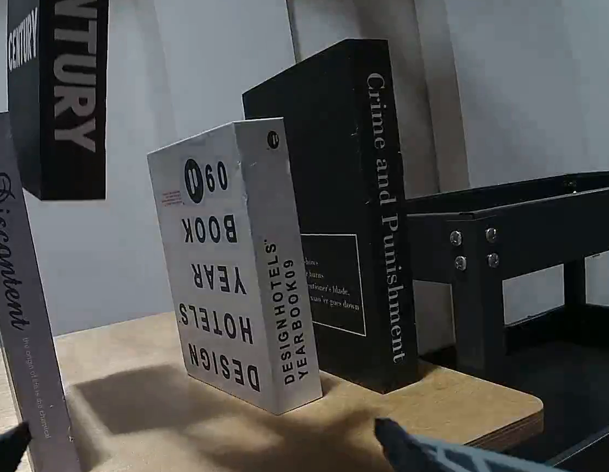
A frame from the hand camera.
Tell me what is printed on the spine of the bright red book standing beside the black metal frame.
That book is black; its spine reads "Crime and Punishment".
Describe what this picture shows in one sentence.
Several books, or book-shaped boxes, stand on a light wooden surface beside a black metal frame, with a dark one hanging into view at the top left and gripper tips at the bottom edge.
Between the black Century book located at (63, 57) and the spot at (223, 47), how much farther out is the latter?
About 4.9 ft.
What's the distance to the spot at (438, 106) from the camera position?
About 8.2 ft.
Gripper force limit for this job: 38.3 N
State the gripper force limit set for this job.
38.3 N
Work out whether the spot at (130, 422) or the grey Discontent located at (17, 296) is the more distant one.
The spot at (130, 422).
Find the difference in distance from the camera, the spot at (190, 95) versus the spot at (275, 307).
About 4.5 ft.
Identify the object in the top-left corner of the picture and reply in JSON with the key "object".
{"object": "black book with CENTURY on it"}
